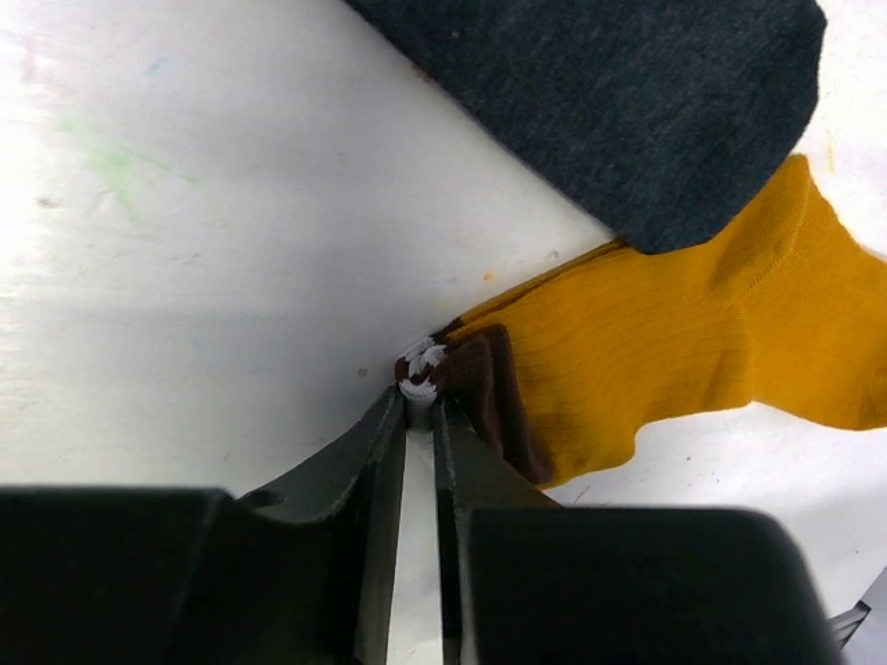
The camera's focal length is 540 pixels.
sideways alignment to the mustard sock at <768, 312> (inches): 5.3 right
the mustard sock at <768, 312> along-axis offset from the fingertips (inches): 2.5
